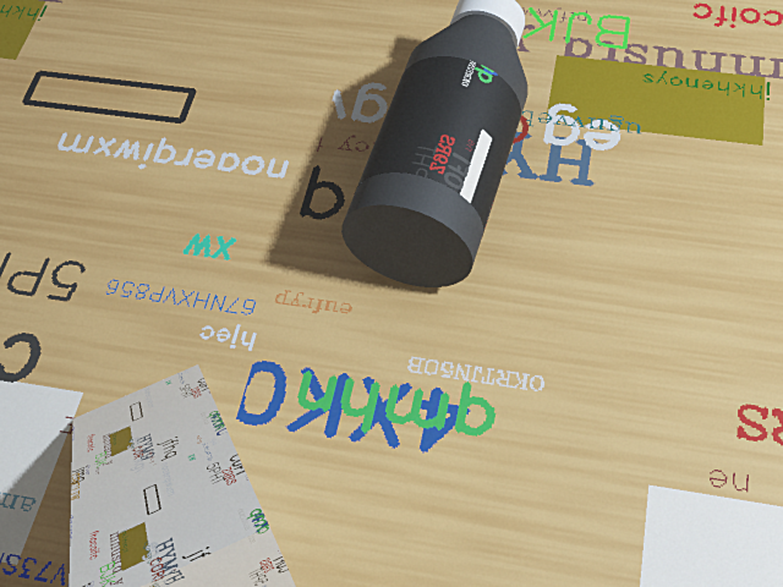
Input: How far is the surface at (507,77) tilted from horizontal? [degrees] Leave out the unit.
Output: 48
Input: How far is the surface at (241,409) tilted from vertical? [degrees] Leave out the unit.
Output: 90
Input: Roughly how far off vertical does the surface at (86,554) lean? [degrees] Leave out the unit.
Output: 46
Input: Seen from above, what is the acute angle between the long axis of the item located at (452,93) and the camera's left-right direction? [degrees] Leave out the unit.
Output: 73
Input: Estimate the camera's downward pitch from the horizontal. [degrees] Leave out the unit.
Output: 58
